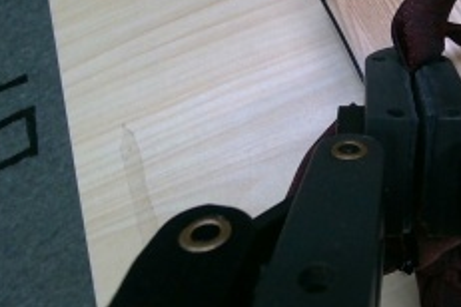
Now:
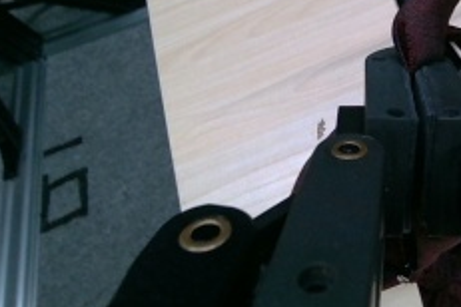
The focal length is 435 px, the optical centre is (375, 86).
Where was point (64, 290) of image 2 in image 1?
[18, 230]
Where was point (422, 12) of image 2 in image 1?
moved
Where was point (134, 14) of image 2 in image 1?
out of view
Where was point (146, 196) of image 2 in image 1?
hidden
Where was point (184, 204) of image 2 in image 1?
[65, 71]
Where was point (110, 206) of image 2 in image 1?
[62, 144]
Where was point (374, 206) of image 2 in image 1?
on the gripper
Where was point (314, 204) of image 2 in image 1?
on the gripper
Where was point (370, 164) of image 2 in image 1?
on the gripper
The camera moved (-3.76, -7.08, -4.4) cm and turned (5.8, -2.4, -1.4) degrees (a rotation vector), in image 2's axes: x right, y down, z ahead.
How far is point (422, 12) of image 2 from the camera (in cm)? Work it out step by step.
Match in image 1: it moved, so can't triangulate
Estimated depth ~ 10.6 cm
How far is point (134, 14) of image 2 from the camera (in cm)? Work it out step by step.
Match in image 1: out of view, so can't triangulate
Estimated depth ~ 127.4 cm
